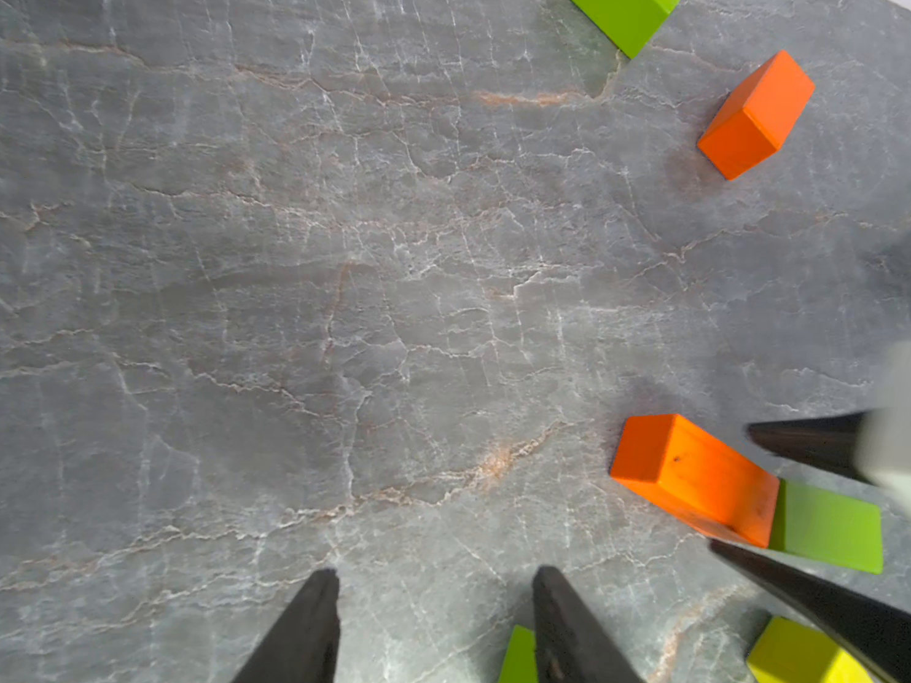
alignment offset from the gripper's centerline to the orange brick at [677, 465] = right: 101 millimetres, down: 24 millimetres
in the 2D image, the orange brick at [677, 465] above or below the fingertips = above
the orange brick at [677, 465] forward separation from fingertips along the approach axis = 68 millimetres
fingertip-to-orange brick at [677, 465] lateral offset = right: 101 millimetres
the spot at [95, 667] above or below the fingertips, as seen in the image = below
